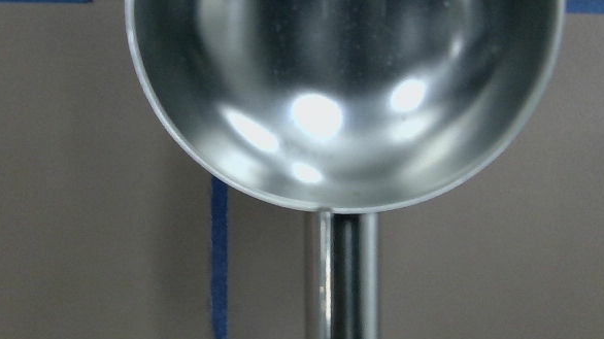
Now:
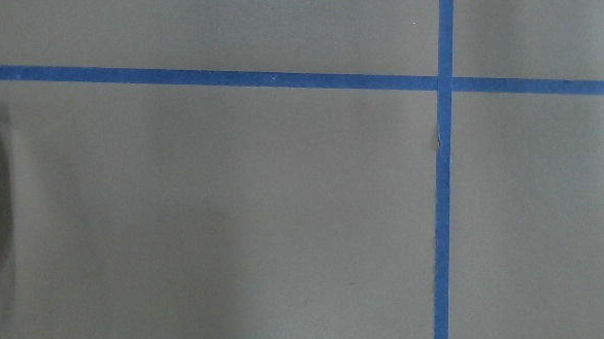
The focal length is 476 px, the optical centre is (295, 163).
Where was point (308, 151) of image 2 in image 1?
out of view
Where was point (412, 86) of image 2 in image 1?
out of view
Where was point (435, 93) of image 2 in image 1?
out of view
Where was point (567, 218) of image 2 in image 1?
out of view
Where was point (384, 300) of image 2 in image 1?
out of view
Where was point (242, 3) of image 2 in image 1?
out of view
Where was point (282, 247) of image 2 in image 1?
out of view
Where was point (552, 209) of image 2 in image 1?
out of view
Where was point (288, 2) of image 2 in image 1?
out of view
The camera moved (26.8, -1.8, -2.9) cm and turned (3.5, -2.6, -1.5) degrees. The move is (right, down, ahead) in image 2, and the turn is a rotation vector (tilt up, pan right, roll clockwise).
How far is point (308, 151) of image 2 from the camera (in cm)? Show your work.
Same point in image 1: out of view, so can't triangulate
Depth ≈ 32.8 cm
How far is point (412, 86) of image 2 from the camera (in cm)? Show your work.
Same point in image 1: out of view, so can't triangulate
Depth ≈ 33.2 cm
